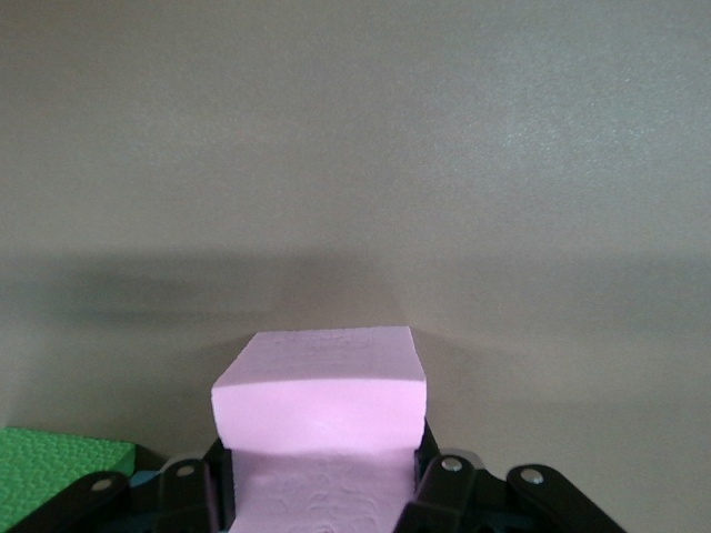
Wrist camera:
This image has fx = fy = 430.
Operator: Range to the green block at pixel (x=40, y=461)?
Robot: 173 mm
Operator: How wide does the hand have to open to take the pale pink block at pixel (x=344, y=391)?
Robot: 60 mm
Operator: Estimate the true distance between the pale pink block at pixel (x=344, y=391) and the green block at pixel (x=40, y=461).
Robot: 144 mm
